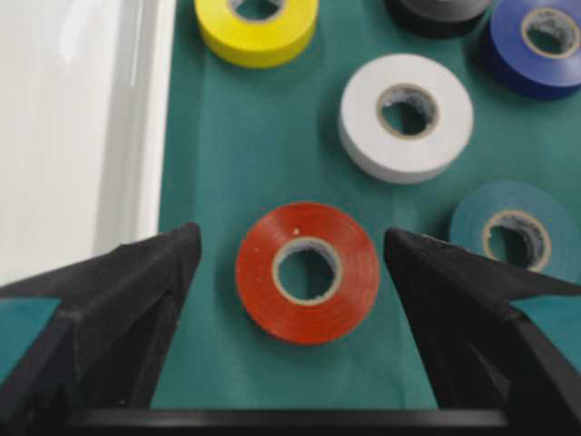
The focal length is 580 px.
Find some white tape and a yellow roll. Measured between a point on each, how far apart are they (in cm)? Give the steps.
White tape: pixel (394, 156), depth ≈ 32.4 cm
Yellow roll: pixel (267, 43), depth ≈ 34.4 cm
Gap in the image plane ≈ 10.0 cm
Depth gap = 34.4 - 32.4 = 2.0 cm
Distance = √(gap in the image plane² + depth gap²) = √(10.0² + 2.0²) = 10.2 cm
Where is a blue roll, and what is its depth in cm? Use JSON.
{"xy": [536, 73], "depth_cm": 34.8}
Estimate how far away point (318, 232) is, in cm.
30.8
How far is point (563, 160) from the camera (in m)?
0.35
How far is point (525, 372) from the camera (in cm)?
9.2
